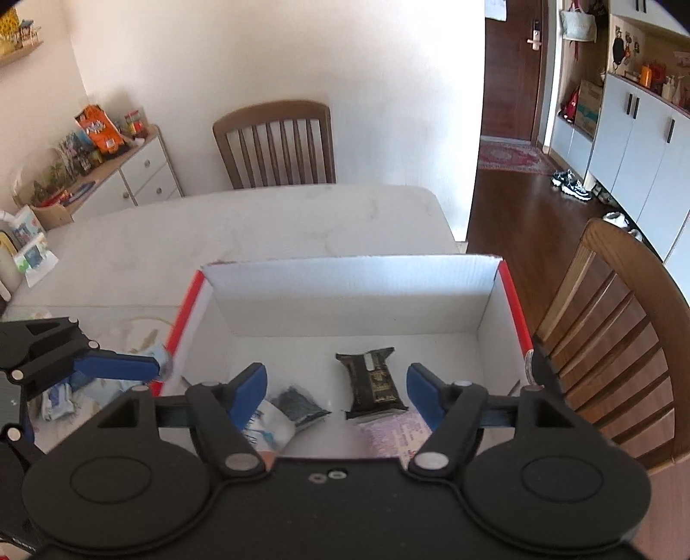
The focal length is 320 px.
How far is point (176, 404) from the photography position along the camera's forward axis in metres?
0.083

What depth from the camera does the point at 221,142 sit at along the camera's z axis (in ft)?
3.532

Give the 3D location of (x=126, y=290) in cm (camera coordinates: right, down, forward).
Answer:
(-35.2, -0.8, 45.1)

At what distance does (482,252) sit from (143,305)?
1.532 m

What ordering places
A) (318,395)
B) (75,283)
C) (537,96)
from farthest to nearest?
1. (537,96)
2. (75,283)
3. (318,395)

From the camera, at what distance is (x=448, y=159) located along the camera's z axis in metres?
1.141

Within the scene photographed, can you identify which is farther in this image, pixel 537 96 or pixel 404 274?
pixel 537 96

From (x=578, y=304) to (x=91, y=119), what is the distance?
2197 mm

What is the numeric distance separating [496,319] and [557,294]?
44.8cm

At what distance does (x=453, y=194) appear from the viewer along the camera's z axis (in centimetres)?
125.9

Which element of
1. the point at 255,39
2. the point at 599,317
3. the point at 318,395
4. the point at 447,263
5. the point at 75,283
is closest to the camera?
the point at 447,263

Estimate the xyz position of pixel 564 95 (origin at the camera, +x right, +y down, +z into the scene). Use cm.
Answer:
(187.9, -166.3, 177.6)

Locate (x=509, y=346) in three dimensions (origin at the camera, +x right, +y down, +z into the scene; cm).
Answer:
(13.7, 4.1, 23.1)

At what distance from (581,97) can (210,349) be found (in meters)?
2.762

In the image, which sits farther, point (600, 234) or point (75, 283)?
point (75, 283)

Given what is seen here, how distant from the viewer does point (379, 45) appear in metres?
0.837

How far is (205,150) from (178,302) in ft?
3.383

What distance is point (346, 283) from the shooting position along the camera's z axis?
0.291 metres

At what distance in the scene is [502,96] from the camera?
84.05 inches

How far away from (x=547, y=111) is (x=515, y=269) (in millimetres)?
1838

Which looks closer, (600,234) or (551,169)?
(600,234)

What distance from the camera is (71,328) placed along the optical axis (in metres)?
0.159

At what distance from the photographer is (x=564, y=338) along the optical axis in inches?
22.28
